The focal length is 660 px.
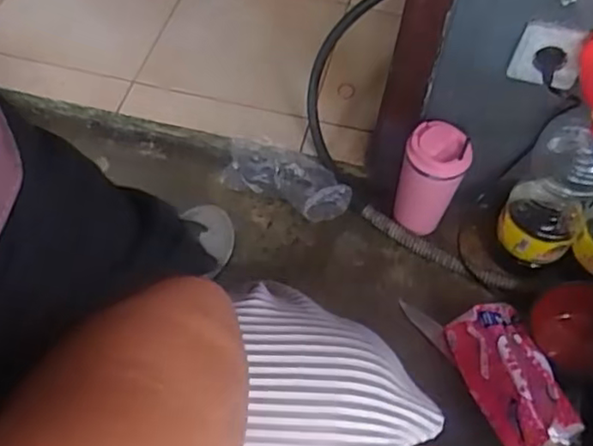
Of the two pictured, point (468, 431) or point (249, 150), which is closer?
point (468, 431)

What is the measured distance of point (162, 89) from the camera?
1050 millimetres

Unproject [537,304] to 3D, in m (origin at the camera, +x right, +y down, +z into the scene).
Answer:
(0.335, 0.113, 0.903)

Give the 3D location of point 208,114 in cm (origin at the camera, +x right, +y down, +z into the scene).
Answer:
(-14.1, -17.3, 105.5)

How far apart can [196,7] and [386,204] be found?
547 mm

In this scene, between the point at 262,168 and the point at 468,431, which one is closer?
the point at 468,431

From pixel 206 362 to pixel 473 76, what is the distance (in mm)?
665

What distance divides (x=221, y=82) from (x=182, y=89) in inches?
2.60

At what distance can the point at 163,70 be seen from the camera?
1.069 metres

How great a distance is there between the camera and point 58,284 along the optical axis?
213mm

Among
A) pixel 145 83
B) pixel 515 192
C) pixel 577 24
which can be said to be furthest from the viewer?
pixel 145 83

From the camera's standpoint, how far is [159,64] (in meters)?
1.082

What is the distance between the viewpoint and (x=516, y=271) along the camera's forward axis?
3.180ft

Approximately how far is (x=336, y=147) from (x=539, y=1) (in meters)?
0.379

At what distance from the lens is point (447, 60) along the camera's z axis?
79.6cm

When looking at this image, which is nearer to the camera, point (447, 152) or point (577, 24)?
point (577, 24)

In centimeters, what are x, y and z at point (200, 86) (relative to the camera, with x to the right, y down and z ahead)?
(-15.5, -22.0, 106.1)

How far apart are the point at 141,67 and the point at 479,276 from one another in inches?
24.42

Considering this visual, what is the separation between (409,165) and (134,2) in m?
0.657

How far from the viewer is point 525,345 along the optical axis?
0.790 meters

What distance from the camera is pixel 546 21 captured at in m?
0.711

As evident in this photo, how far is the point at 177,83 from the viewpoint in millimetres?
1053

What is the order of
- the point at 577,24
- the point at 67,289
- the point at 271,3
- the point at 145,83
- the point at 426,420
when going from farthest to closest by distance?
the point at 271,3
the point at 145,83
the point at 577,24
the point at 426,420
the point at 67,289
